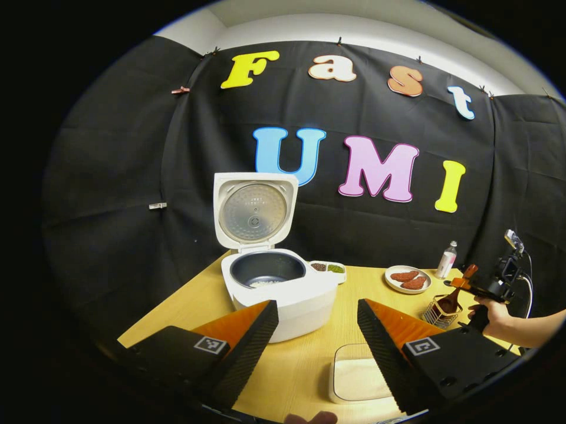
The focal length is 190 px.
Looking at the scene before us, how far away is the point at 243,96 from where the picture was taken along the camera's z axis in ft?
2.536

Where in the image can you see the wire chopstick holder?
(439, 312)

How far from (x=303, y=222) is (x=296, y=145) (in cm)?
39.8

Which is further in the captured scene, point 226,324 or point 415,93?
point 415,93

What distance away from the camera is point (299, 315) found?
32.4 cm

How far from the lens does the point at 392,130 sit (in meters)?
0.662

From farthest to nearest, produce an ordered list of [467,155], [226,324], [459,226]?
[459,226], [467,155], [226,324]

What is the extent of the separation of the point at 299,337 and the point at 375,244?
1.948 ft

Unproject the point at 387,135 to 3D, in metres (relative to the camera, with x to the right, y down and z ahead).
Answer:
(0.445, -0.393, 0.676)

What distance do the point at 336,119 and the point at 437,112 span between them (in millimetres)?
533

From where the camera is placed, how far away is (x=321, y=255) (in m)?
0.860

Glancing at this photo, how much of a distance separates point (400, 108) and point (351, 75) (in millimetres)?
317

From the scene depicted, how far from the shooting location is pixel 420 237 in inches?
27.93

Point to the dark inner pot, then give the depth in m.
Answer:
(267, 272), 0.577 m

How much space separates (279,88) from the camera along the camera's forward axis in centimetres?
73.7

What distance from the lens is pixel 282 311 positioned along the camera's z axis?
303 mm

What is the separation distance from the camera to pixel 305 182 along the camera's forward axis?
814mm

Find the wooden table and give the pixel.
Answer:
[303, 371]

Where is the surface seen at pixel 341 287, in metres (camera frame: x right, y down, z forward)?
(0.199, 0.310, 0.601)
